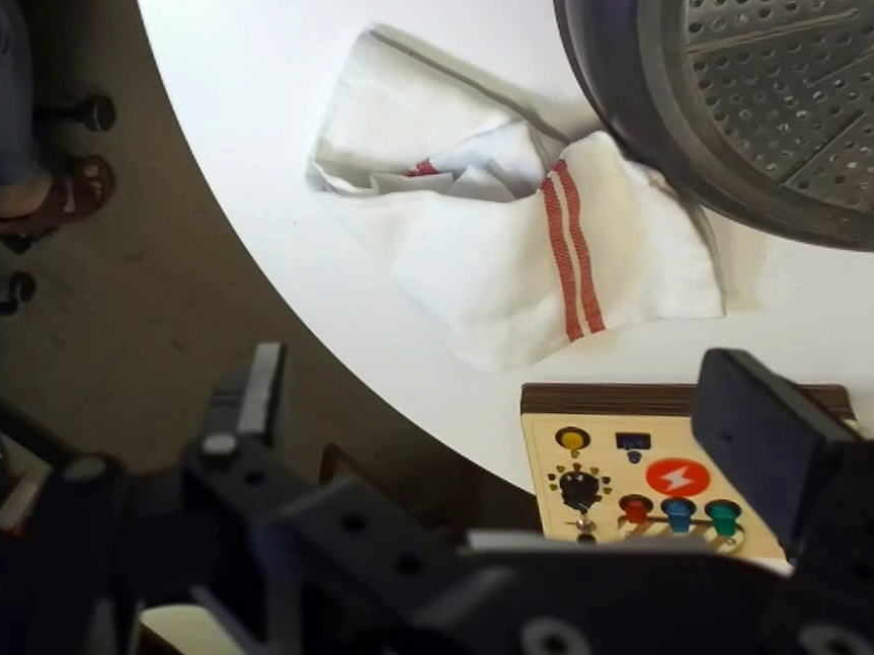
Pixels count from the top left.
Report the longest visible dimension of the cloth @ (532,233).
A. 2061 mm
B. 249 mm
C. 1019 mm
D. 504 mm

B

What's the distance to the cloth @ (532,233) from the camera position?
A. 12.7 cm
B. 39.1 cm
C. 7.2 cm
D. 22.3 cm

B

